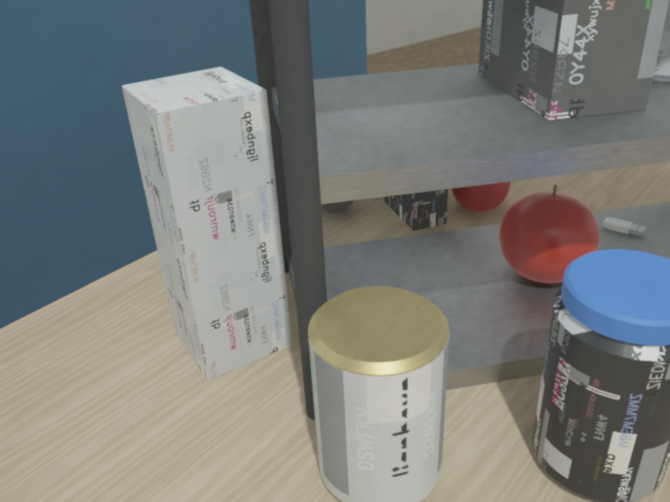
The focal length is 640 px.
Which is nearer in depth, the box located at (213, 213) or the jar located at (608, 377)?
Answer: the jar
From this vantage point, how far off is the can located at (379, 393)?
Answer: 309 millimeters
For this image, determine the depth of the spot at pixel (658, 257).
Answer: 341 millimeters
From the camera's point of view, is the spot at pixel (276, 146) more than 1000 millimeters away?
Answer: no
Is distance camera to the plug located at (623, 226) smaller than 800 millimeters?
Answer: yes
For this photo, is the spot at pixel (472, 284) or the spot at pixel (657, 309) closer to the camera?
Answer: the spot at pixel (657, 309)
